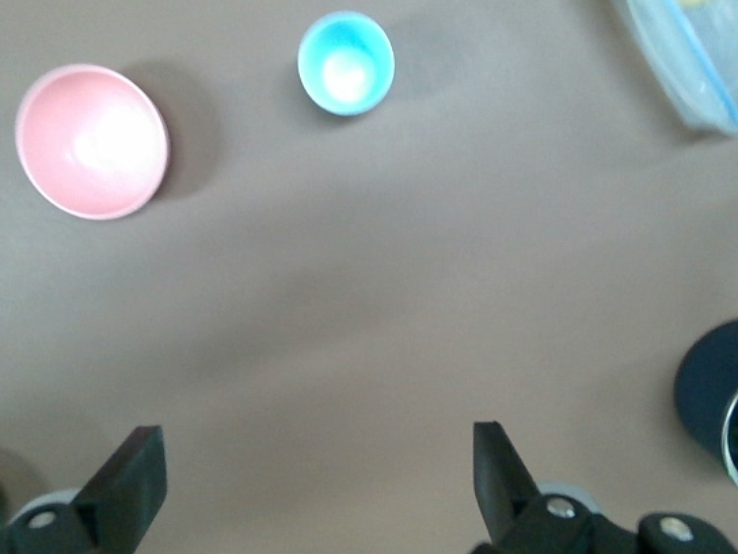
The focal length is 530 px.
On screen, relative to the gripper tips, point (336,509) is lower.
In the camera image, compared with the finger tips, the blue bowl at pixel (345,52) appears higher.
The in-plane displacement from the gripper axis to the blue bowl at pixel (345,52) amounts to 0.4 centimeters to the right and 19.3 centimeters up.
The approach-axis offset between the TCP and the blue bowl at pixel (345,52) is 34.5 centimeters.
